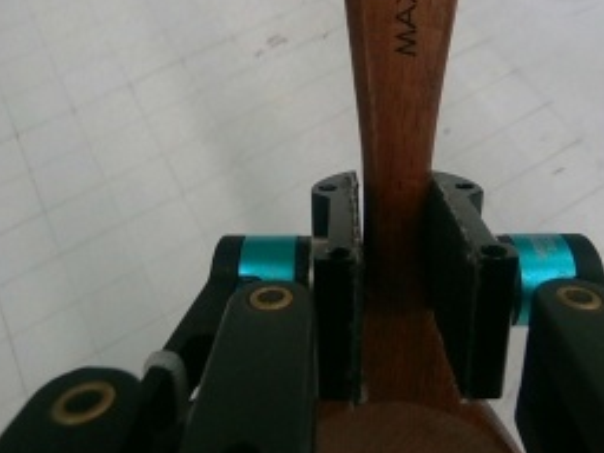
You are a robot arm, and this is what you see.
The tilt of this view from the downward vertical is 22°.
